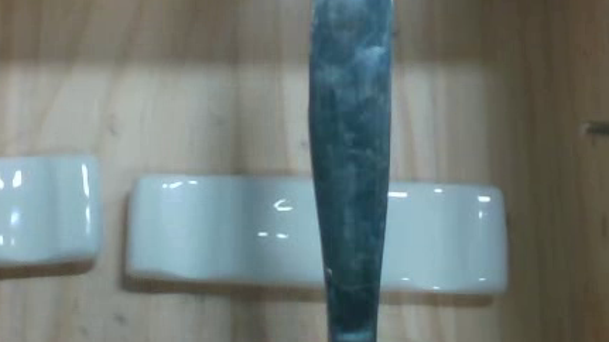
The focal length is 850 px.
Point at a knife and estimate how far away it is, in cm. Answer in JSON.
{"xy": [351, 67], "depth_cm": 16.2}
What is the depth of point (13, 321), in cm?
25.3
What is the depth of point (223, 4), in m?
0.274
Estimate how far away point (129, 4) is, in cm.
27.3
